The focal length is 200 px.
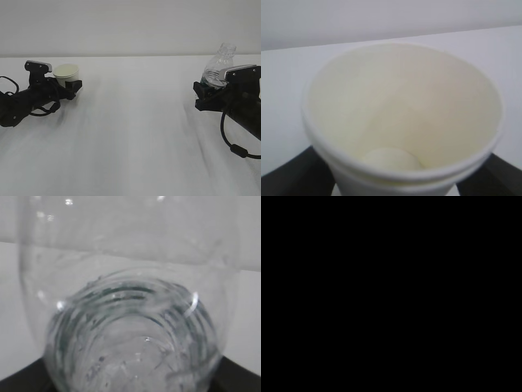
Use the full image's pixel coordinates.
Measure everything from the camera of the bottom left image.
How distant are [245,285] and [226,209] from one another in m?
0.134

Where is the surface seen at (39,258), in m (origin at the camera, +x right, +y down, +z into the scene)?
(-0.193, -0.057, 0.419)

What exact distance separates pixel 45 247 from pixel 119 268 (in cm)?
19.8

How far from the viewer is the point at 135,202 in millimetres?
379

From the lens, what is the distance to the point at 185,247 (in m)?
0.410

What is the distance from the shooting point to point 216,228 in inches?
14.53

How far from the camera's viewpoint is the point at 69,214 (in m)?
0.427

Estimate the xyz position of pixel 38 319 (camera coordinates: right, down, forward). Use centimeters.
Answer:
(-13.0, 4.5, 28.1)

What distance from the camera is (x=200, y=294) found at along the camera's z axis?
1.066 ft

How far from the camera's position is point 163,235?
0.405 m

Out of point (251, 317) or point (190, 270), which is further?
point (190, 270)

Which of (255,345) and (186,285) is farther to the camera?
(186,285)

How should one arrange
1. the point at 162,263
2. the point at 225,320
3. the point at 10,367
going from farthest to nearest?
the point at 162,263 > the point at 225,320 > the point at 10,367

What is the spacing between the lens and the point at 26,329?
0.870 ft

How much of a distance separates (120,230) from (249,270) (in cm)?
27.4

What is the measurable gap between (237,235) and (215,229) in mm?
41

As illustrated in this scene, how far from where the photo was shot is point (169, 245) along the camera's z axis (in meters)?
0.415
